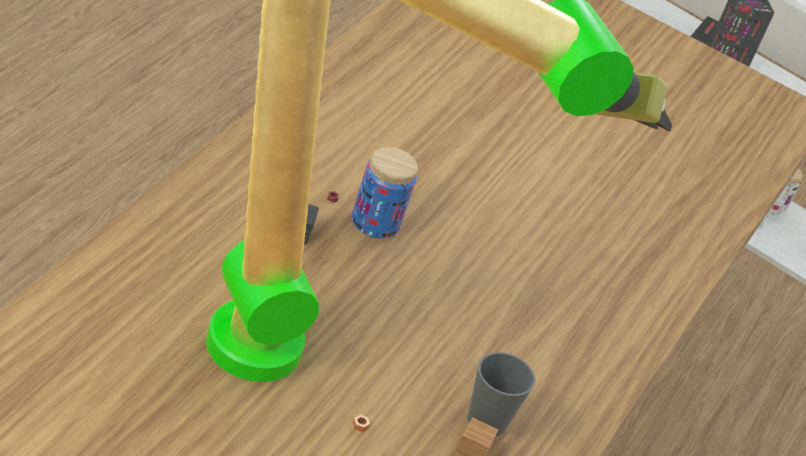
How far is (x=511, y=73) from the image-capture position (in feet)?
10.184

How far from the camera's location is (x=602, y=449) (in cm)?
247.5

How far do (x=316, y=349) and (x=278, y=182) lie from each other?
363 millimetres

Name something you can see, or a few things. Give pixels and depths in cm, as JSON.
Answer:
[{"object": "jar", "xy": [384, 193], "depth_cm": 262.5}, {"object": "cup", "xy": [500, 389], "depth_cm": 245.9}]

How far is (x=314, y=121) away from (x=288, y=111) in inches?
1.92

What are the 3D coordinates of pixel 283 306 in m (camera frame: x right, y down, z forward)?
(-0.154, 0.101, 2.329)

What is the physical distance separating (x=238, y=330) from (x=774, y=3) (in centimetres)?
274.0

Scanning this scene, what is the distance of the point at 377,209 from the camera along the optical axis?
8.679 feet

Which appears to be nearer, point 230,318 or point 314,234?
point 230,318

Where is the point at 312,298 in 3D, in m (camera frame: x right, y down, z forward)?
(-0.118, 0.092, 2.340)

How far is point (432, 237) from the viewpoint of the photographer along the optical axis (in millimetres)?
2722

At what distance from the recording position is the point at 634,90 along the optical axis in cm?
227.6

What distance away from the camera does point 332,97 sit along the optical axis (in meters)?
2.922

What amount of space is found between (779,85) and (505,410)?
3.833 feet

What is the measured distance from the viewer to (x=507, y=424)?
7.973 ft

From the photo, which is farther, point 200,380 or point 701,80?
point 701,80

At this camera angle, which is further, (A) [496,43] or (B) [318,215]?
(B) [318,215]

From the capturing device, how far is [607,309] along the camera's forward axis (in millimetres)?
2701
